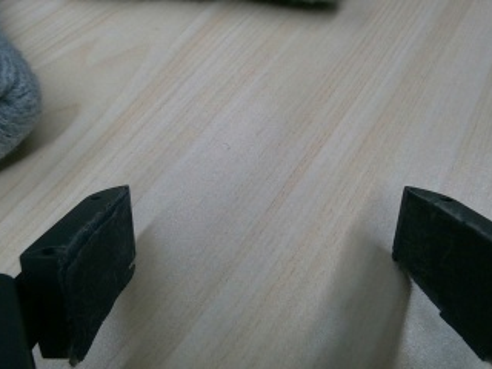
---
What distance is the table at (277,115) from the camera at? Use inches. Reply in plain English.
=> The camera sees the table at (277,115) at a depth of 5.2 inches.
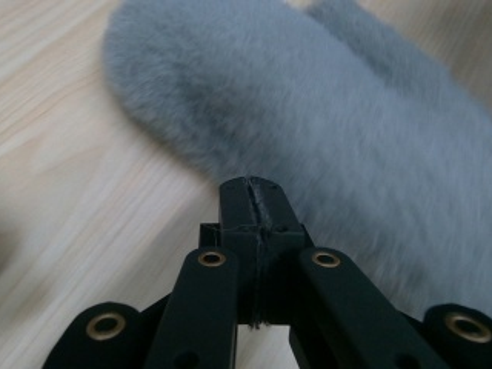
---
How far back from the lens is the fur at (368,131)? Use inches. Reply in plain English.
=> Relative to the camera, the fur at (368,131) sits at a depth of 5.3 inches.
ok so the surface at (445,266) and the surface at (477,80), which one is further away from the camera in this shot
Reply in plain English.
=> Comparing the surface at (445,266) with the surface at (477,80), the object at greater depth is the surface at (477,80).
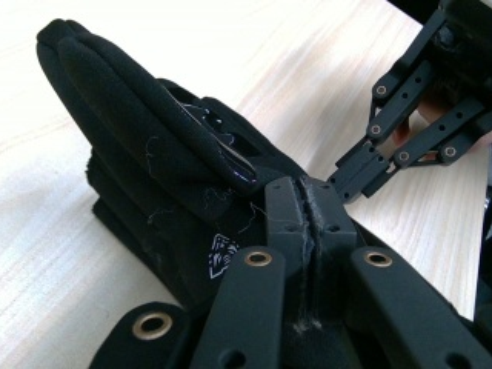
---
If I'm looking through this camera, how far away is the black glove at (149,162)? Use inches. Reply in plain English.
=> The depth of the black glove at (149,162) is 4.0 inches.
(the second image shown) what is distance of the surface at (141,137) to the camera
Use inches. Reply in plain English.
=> Relative to the camera, the surface at (141,137) sits at a depth of 5.1 inches.
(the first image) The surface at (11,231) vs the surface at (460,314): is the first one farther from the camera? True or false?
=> true
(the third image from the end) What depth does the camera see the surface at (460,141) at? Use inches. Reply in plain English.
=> The camera is separated from the surface at (460,141) by 5.1 inches.
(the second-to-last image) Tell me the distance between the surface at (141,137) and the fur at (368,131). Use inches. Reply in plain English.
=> A straight line from the surface at (141,137) to the fur at (368,131) would be 3.5 inches long.
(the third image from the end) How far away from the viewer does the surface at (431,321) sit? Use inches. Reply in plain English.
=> Relative to the camera, the surface at (431,321) sits at a depth of 3.9 inches.
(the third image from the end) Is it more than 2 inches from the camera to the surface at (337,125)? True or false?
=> true
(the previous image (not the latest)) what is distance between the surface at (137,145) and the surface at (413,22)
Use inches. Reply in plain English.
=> The 3D distance between the surface at (137,145) and the surface at (413,22) comes to 6.2 inches.
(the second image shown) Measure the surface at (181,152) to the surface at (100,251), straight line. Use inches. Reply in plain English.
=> The surface at (181,152) and the surface at (100,251) sit about 1.8 inches from each other.
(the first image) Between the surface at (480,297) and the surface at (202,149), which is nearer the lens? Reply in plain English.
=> For the surface at (202,149) versus the surface at (480,297), closer to the camera is the surface at (480,297).
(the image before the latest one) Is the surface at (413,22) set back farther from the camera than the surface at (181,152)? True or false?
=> true
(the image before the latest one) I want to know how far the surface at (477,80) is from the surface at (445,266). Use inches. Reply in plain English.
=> From the surface at (477,80) to the surface at (445,266) it is 4.6 inches.
